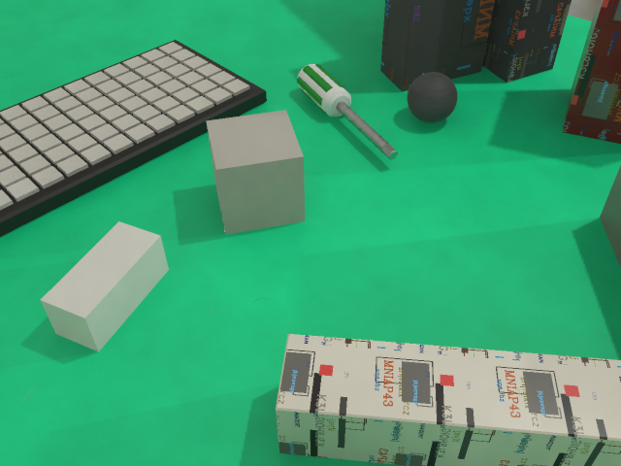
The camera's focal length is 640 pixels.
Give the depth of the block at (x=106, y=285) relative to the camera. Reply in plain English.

Seen from the camera, the block at (x=106, y=285) lies at a depth of 35.4 centimeters.

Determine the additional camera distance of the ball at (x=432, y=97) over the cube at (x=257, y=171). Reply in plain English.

Along the viewing axis, the ball at (x=432, y=97) lies beyond the cube at (x=257, y=171) by 9.4 centimeters.

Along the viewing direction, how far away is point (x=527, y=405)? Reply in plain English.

The depth of point (x=527, y=405) is 28.4 centimeters.

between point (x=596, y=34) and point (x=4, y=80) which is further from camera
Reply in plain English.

In terms of distance to the camera, between point (x=596, y=34) and point (x=4, y=80) the larger belongs to point (x=4, y=80).

